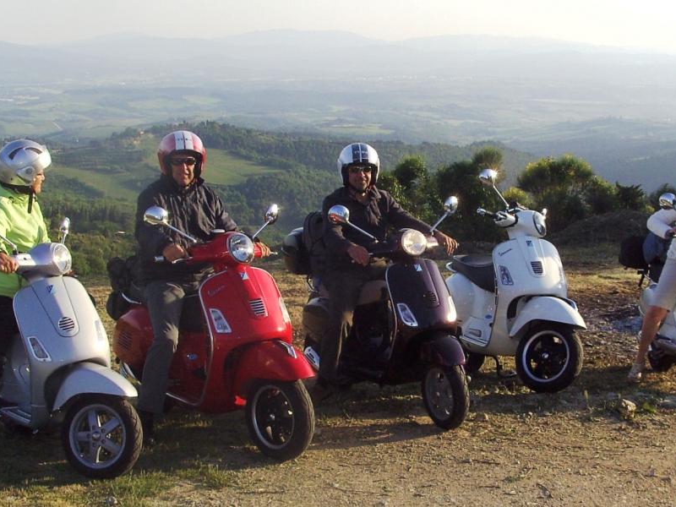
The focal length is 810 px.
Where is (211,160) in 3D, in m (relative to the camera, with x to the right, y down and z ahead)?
(-10.11, -7.40, 64.71)

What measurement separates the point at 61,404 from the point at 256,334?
3.64 ft

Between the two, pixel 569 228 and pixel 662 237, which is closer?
pixel 662 237

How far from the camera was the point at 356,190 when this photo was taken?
18.8 ft

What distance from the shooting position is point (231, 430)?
5.20 meters

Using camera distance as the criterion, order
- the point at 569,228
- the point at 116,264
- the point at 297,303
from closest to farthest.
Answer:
the point at 116,264 < the point at 297,303 < the point at 569,228

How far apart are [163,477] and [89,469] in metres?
0.38

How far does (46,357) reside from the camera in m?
4.46

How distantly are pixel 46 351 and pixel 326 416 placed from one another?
1916mm

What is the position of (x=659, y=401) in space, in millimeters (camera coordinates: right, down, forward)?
(2224, 1026, 5650)

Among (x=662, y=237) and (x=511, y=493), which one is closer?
(x=511, y=493)

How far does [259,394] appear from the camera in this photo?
4.54 meters

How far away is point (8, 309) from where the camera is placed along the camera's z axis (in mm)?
4689

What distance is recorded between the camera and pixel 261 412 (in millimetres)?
4556

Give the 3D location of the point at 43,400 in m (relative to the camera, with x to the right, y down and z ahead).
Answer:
(-1.66, 0.82, 4.53)

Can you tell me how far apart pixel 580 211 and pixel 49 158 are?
19.1 m

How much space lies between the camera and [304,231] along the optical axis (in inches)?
230

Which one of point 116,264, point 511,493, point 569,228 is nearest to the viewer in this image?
point 511,493

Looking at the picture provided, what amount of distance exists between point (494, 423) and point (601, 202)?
1867 centimetres

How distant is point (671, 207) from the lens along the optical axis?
5.74 metres

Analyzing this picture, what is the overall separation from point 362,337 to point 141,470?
1798 mm

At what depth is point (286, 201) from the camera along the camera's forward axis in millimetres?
54666

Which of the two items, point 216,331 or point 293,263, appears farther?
point 293,263
